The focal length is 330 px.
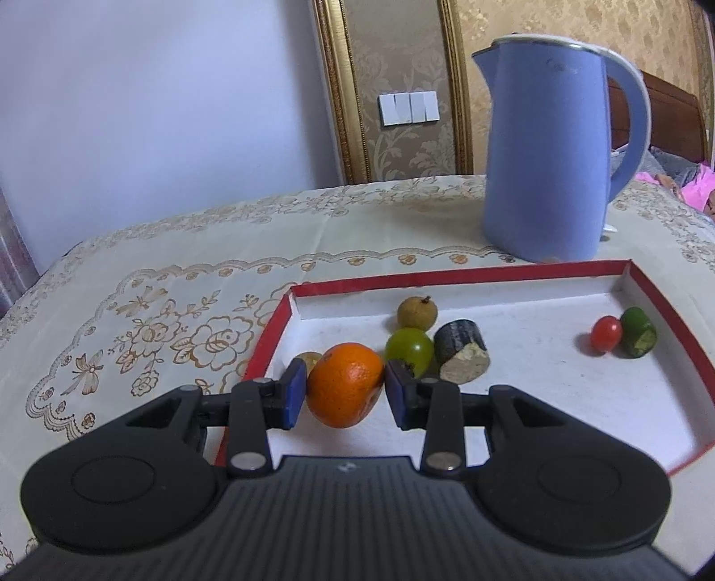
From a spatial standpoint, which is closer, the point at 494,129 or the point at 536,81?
the point at 536,81

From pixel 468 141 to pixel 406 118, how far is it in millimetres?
211

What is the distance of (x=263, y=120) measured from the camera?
2.809 feet

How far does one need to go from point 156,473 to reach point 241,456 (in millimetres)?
19

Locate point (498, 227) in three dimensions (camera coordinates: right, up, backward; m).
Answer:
(0.163, 0.061, -0.328)

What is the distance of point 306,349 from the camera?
0.822ft

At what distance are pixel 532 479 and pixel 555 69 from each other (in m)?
0.315

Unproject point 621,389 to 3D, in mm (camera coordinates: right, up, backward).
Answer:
(190, -72, -162)

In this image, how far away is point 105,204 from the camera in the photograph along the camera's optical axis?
0.859m

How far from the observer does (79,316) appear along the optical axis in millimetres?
353

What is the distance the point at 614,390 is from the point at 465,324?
12.3cm

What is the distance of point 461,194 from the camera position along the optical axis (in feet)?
1.546

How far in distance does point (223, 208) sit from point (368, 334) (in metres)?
0.457

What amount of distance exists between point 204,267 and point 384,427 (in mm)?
312

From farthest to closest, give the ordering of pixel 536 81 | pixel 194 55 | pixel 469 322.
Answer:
pixel 194 55
pixel 536 81
pixel 469 322

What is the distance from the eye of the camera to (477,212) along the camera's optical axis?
41.1 centimetres

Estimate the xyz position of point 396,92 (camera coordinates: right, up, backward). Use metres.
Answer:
(0.136, 0.526, -0.801)

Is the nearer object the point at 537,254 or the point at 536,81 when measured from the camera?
the point at 536,81

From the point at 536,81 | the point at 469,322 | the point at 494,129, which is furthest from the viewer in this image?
the point at 494,129

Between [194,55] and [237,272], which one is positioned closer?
[237,272]

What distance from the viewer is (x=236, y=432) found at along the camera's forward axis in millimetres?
70

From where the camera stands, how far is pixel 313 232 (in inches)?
16.94

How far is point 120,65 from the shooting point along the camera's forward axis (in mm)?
657
